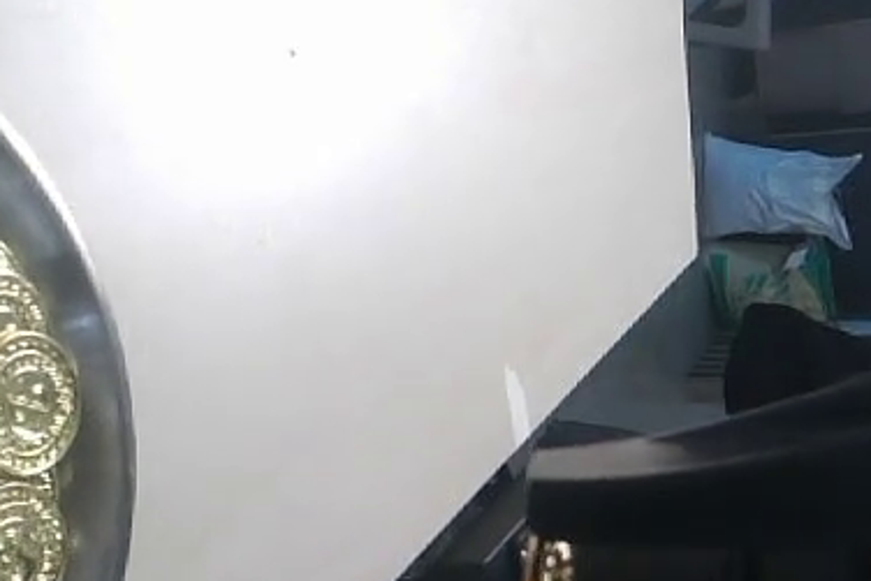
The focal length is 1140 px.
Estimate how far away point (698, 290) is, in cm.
377.8
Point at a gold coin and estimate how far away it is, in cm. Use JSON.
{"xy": [26, 396], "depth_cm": 26.6}
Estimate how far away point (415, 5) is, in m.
0.461
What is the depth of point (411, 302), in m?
0.463
